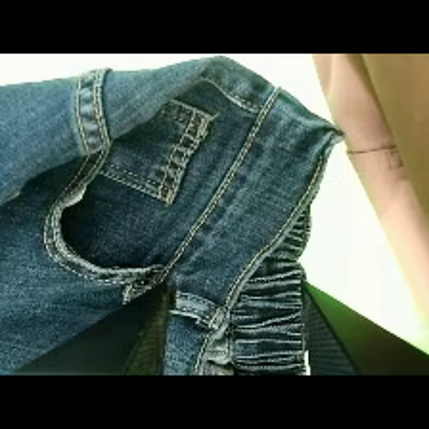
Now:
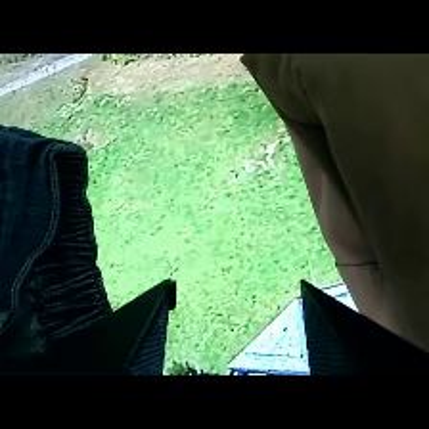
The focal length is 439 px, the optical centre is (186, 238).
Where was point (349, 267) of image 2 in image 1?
[362, 154]
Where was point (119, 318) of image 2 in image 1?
on the gripper
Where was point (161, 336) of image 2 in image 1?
on the gripper
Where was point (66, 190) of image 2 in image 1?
moved
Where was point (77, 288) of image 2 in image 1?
moved
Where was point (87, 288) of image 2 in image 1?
moved
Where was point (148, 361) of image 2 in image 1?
on the gripper
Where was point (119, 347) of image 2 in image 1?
on the gripper
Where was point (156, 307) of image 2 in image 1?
on the gripper
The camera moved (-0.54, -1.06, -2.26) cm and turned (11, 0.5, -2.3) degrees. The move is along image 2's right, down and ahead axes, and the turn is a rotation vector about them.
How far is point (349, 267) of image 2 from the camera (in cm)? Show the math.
Same point in image 1: (362, 154)
Lens distortion: small
With the camera's turn undone = (362, 154) rotated by (-11, -0.5, 2.3) degrees = (356, 246)
Shift in y = 246 - 267 = -21 px
Pixels from centre = 246 - 238 = 8 px
Depth = (focal length × move down - pixels from centre × move ahead) / shift = (439 × (-1.06) - 8 × (-2.26)) / (-21) = (-465.34 - (-18.08)) / (-21) = -447.26 / (-21) = 21.3 cm
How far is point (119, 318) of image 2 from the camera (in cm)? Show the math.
Same point in image 1: it moves with the camera, so can't triangulate
Depth ≈ 12.8 cm
